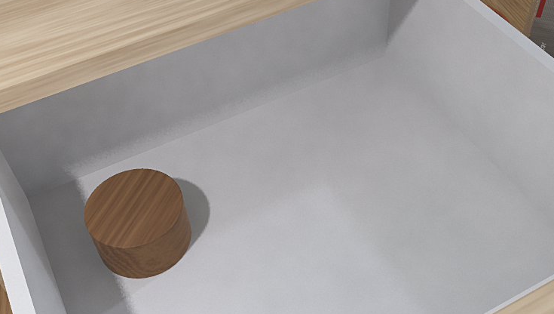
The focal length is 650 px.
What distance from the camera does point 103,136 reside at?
40.8 cm

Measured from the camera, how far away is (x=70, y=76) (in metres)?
0.302

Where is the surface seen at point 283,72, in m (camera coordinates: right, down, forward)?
(0.005, -0.058, 0.446)

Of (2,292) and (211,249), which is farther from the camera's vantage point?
(2,292)

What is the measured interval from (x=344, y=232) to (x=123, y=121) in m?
0.153

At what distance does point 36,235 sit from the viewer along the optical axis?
0.375 metres

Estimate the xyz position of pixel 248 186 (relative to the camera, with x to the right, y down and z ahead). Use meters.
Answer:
(-0.018, 0.018, 0.410)

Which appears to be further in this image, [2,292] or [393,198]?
[2,292]

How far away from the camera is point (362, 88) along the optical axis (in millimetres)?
463

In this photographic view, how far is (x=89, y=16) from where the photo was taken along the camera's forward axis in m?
0.322

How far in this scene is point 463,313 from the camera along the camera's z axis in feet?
1.130

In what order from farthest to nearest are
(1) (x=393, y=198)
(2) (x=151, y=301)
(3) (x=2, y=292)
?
(3) (x=2, y=292) → (1) (x=393, y=198) → (2) (x=151, y=301)

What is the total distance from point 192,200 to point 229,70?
8.7 centimetres

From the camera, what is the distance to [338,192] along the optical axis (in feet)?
1.321

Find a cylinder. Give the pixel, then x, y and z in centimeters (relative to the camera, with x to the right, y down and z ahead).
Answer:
(139, 223), at (-7.5, 3.6, 35.5)

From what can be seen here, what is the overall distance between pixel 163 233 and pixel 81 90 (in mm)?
99

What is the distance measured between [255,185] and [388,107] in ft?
0.368

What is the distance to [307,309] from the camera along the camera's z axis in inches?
13.82
